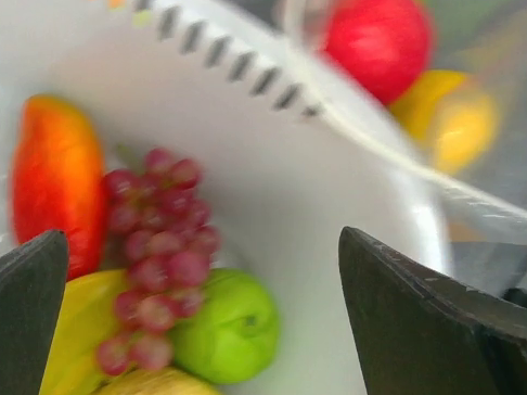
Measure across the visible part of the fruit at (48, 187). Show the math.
Physical span ≈ 5.2 cm
Edges: (12, 187), (104, 187)
Span in the image = 104 - 12 = 92 px
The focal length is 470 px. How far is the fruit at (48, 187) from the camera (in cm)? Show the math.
Distance = focal length × physical span / span in the image = 470 × 5.2 / 92 = 26.6 cm
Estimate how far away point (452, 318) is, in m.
0.081
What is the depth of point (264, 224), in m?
0.275
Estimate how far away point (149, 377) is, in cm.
24.2
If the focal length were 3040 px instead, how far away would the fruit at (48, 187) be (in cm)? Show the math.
Distance = focal length × physical span / span in the image = 3040 × 5.2 / 92 = 171.8 cm
